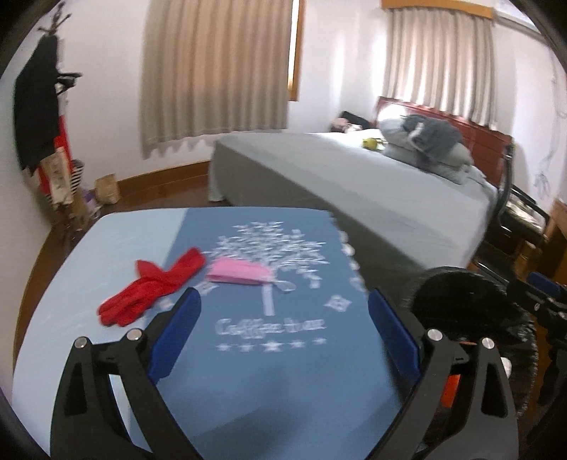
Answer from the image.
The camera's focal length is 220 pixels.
Prompt: Can you tell me which is farther away, the point at column 241, row 362 or the point at column 293, row 230?
Response: point at column 293, row 230

Prompt: Can you tell me which is farther away, the point at column 114, row 237 or the point at column 286, row 89?
Response: point at column 286, row 89

Prompt: Can you tell me which is farther away, the point at column 210, row 231 or the point at column 429, row 145?
Response: point at column 429, row 145

Prompt: How far is the point at column 286, row 89 to the point at column 293, row 230? (in mm) Number only.
Response: 2235

Prompt: Tell me how far it is between the point at column 391, row 346 and the point at column 241, row 362. (in mm) Number only.
Response: 181

Prompt: Camera distance of the point at column 391, row 346? (in mm) Number only.
Response: 77

